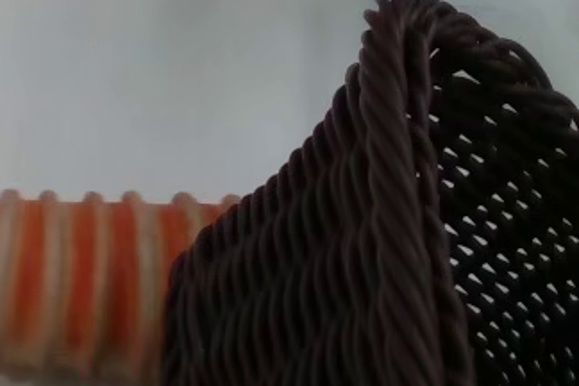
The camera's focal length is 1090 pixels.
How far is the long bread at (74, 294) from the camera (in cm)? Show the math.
Real size ~ 6.0 cm
Opposite edges: (71, 376), (78, 201)
Apparent size = sqrt((78 - 71)**2 + (376 - 201)**2) = 175 px
Depth = focal length * real size / apparent size = 1090 * 6.0 / 175 = 37.4 cm
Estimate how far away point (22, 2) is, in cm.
49.0
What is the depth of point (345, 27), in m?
0.522
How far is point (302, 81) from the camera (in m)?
0.493
